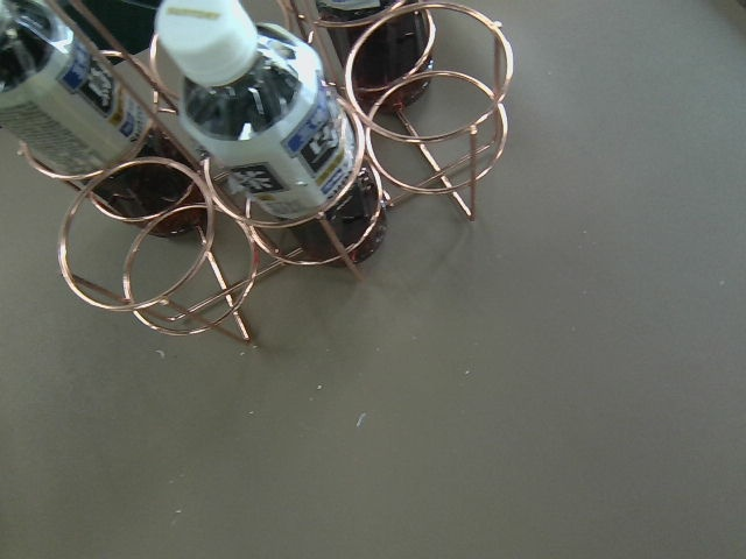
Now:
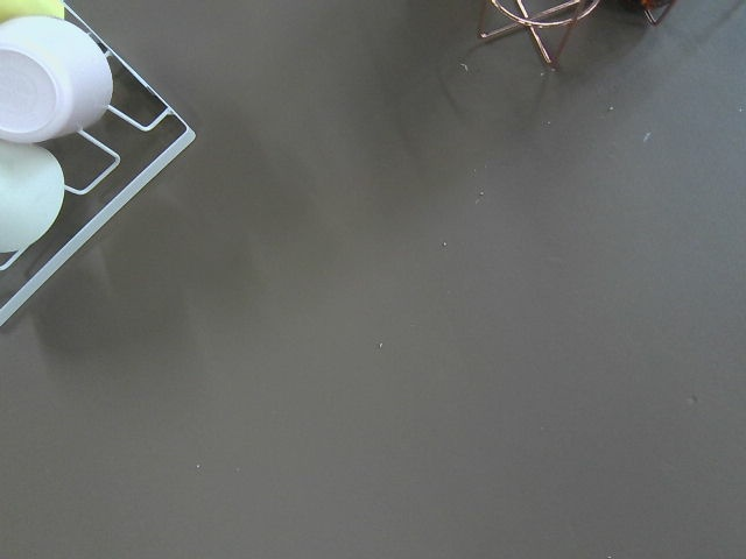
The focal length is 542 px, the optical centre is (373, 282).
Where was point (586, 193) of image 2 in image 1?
[294, 501]
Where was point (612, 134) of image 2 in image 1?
[321, 420]
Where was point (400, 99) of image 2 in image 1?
[93, 400]
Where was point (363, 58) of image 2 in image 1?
[57, 355]
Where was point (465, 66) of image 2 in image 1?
[162, 353]
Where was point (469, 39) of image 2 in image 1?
[166, 319]
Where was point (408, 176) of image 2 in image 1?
[97, 496]
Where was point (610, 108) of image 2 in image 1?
[318, 387]
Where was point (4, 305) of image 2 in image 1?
out of view
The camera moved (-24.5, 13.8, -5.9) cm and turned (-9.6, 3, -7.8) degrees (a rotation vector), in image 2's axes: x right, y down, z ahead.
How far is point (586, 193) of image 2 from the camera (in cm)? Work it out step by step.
In image 1: (294, 501)
Lens distortion: small
Without the rotation = (294, 501) rotated by (9.6, -3, 7.8) degrees = (247, 389)
Disparity in x = 247 - 586 = -339 px
Pixels from centre = 247 - 373 = -126 px
Depth = (focal length * move right - pixels from centre * move ahead) / disparity = (542 * (-24.5) - (-126) * (-5.9)) / (-339) = (-13279 - 743.4) / (-339) = -14022.4 / (-339) = 41.4 cm
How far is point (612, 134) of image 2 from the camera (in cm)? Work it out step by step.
In image 1: (321, 420)
Lens distortion: small
Without the rotation = (321, 420) rotated by (9.6, -3, 7.8) degrees = (282, 317)
Disparity in x = 282 - 612 = -330 px
Pixels from centre = 282 - 373 = -91 px
Depth = (focal length * move right - pixels from centre * move ahead) / disparity = (542 * (-24.5) - (-91) * (-5.9)) / (-330) = (-13279 - 536.9) / (-330) = -13815.9 / (-330) = 41.9 cm
